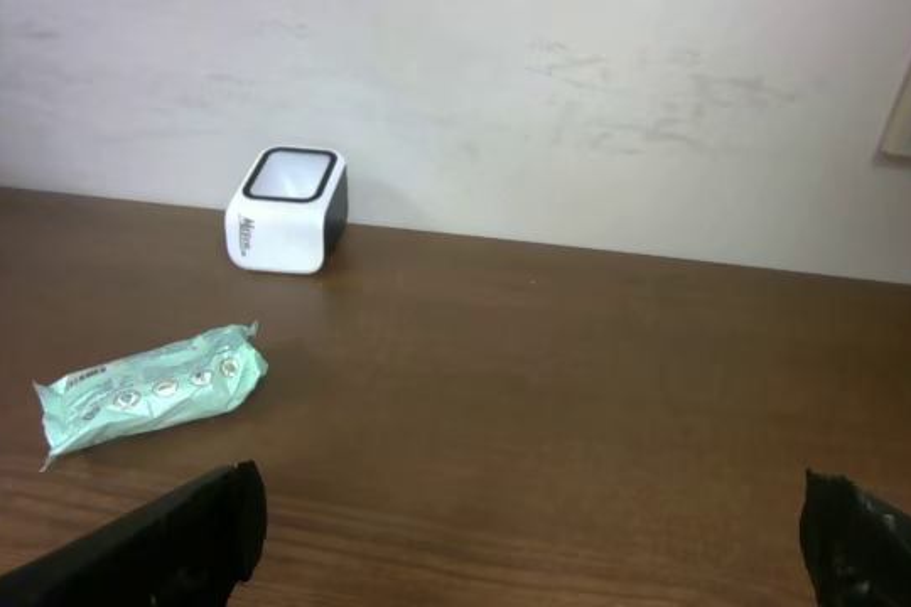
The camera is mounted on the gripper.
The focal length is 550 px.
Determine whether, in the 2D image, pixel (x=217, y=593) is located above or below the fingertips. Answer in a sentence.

Pixel (x=217, y=593) appears below the fingertips in the 2D image.

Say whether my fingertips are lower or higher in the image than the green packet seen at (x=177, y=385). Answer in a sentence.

In the image, the fingertips appear lower than the green packet seen at (x=177, y=385).

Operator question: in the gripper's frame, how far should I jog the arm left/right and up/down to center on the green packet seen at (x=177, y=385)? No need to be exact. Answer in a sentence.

Move the gripper 20 cm to the left and 11 cm down.

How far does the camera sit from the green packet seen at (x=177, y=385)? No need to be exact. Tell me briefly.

Roughly 32 cm from the viewpoint.

